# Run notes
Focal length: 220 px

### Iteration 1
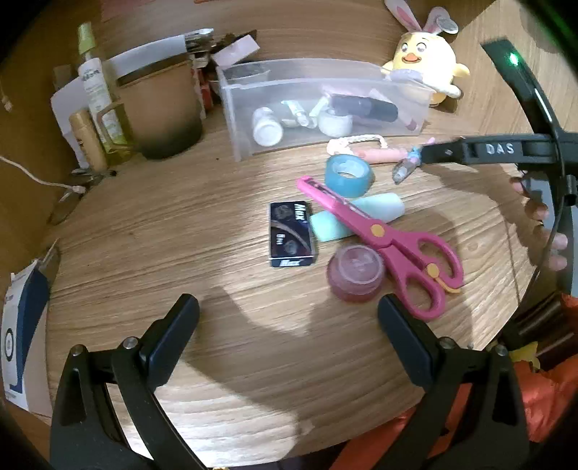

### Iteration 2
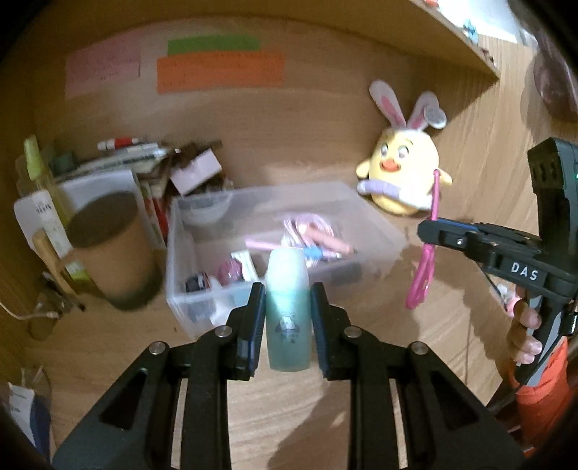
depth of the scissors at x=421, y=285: 17.2 centimeters
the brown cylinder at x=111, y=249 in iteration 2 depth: 15.6 centimeters
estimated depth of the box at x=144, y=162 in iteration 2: 21.4 centimeters
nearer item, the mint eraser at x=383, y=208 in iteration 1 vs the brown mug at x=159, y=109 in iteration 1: the mint eraser
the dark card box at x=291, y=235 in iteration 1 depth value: 14.0 centimeters
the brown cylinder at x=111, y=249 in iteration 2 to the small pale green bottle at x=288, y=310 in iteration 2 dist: 17.1 centimeters
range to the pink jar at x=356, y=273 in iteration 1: 11.4 centimeters
